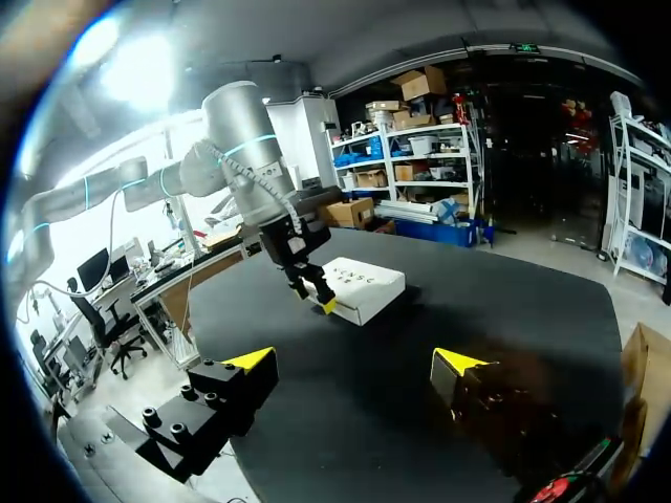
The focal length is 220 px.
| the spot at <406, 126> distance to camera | 231.3 cm |
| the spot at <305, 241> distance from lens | 35.8 cm |
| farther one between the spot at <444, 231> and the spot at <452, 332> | The spot at <444, 231> |
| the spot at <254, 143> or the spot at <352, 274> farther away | The spot at <352, 274> |
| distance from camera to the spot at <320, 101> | 319.3 cm |
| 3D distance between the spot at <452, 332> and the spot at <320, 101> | 435.6 cm |
